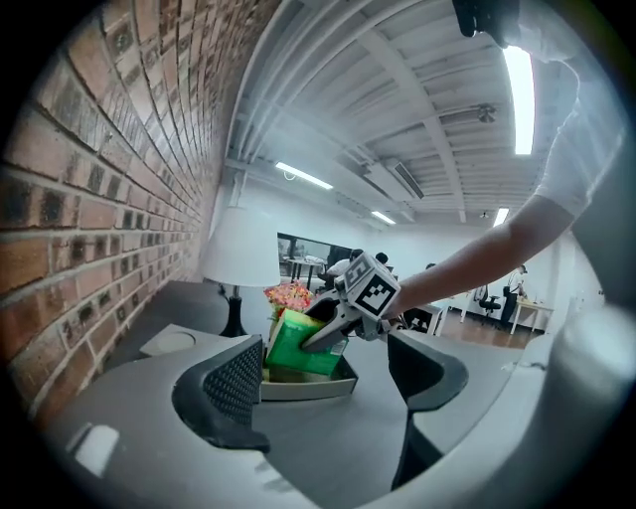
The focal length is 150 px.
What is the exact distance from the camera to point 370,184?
2718mm

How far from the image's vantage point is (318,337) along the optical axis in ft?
0.688

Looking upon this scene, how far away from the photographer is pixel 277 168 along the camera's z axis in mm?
2821

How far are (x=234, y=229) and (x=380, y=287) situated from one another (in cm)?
30.6

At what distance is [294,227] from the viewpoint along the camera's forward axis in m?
3.707

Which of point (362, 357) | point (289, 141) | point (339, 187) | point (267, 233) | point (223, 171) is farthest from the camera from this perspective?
point (339, 187)

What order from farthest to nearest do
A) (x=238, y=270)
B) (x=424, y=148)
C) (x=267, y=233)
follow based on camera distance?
(x=424, y=148), (x=267, y=233), (x=238, y=270)

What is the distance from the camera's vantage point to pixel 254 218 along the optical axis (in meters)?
0.324

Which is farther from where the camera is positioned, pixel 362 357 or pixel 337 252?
pixel 337 252

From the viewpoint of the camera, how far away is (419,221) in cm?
385.2

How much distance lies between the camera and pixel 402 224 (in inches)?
166.91

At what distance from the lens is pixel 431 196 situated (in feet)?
9.402

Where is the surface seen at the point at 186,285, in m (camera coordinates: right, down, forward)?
(-0.703, 0.153, 0.637)

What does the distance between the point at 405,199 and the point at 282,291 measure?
11.475 ft

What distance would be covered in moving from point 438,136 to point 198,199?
8.724 ft

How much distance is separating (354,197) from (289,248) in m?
2.139

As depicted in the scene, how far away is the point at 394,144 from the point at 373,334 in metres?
2.630

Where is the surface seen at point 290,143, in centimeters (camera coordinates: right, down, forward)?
(-47.6, -190.3, 214.6)

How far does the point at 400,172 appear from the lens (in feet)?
6.782

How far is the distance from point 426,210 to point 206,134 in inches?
189.28

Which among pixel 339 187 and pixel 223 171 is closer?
pixel 223 171

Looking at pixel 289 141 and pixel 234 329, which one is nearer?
pixel 234 329

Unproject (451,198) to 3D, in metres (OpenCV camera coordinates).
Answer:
(2.992, -1.329, 2.613)
